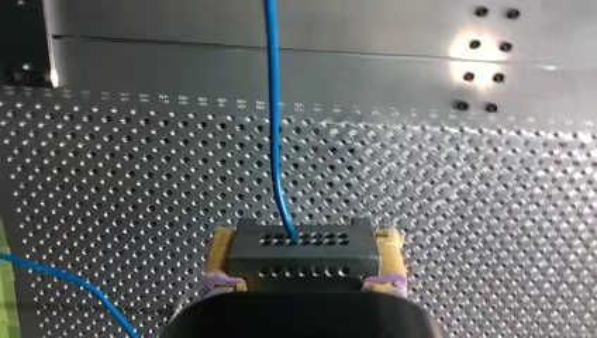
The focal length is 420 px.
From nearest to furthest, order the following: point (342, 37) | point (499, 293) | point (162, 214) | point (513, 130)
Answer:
point (342, 37), point (513, 130), point (162, 214), point (499, 293)

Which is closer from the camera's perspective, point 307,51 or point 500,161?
point 307,51

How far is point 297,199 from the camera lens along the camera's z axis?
469 millimetres

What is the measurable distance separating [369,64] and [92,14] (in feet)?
0.89

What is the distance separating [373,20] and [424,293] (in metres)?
0.32

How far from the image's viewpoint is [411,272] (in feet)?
1.64

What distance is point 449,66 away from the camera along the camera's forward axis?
1.378 feet

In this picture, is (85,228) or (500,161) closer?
(500,161)

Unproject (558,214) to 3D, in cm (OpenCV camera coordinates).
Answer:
(28.8, 3.8, 47.6)

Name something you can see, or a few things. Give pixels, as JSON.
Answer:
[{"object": "connector", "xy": [299, 254]}, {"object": "blue cable", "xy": [272, 106]}]

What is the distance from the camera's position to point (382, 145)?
0.45 metres

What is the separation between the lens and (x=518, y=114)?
1.432 ft

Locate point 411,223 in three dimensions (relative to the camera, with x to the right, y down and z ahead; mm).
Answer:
(126, 48, 481)

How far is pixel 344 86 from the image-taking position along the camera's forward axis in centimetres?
42.7

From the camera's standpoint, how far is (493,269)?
49.8 cm

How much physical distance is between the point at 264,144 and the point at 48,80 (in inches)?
8.66

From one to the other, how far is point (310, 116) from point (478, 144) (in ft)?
0.59

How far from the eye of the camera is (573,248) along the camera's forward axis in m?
0.49
